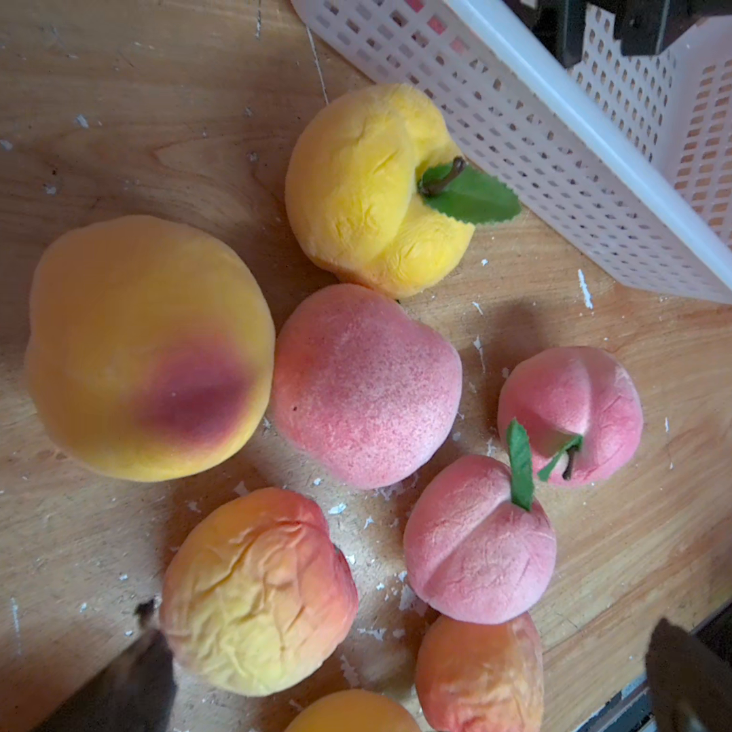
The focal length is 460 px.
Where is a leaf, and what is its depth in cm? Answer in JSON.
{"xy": [517, 436], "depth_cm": 20.7}
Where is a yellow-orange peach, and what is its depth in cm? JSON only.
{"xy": [259, 598], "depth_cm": 15.4}
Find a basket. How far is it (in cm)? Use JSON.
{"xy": [680, 159], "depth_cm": 33.9}
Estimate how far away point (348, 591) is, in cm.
17.6
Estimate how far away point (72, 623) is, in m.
0.181
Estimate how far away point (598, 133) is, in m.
0.163
